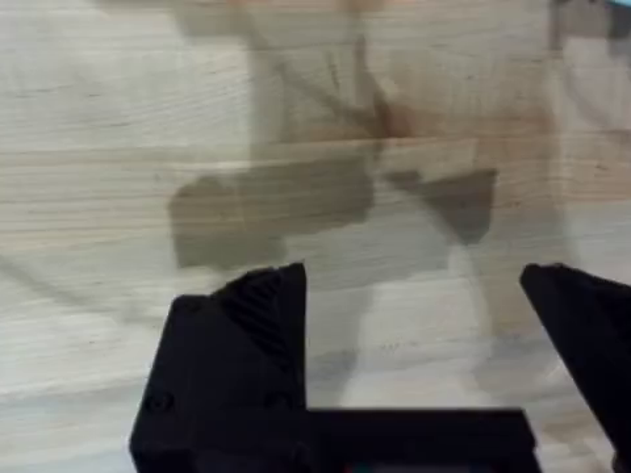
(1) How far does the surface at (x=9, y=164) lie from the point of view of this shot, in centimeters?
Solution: 23.1
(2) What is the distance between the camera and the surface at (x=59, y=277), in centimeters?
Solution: 25.7
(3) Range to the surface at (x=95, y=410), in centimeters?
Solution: 29.1
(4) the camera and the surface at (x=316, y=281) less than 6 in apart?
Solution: No.
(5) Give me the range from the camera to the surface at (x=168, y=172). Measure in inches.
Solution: 9.8
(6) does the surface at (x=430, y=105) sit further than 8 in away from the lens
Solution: Yes.
